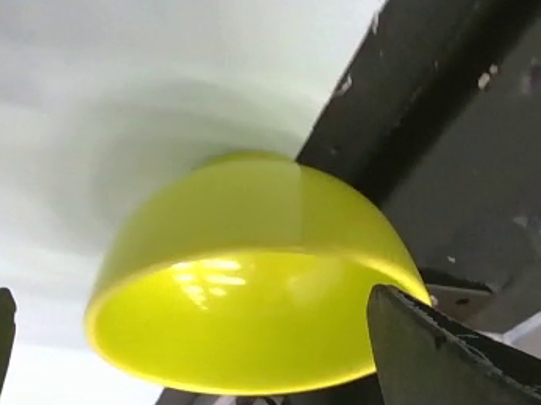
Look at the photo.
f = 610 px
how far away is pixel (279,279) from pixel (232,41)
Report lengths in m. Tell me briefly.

approx 0.102 m

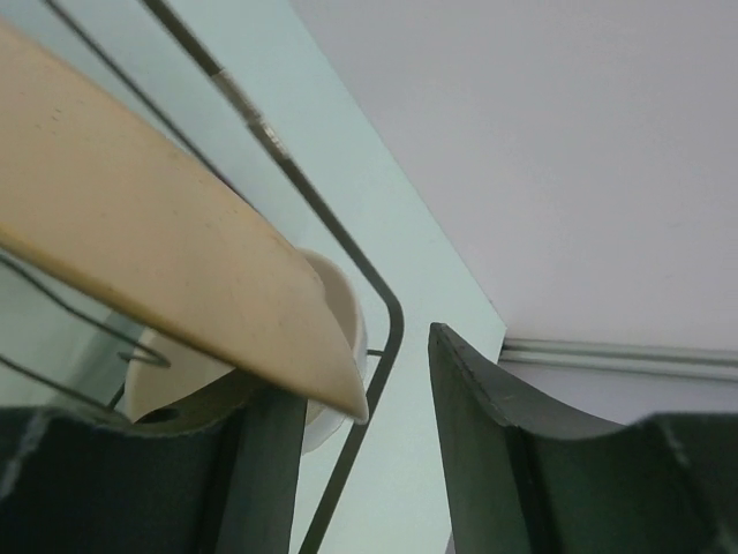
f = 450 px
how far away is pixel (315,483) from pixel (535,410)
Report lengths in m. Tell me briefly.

approx 0.334 m

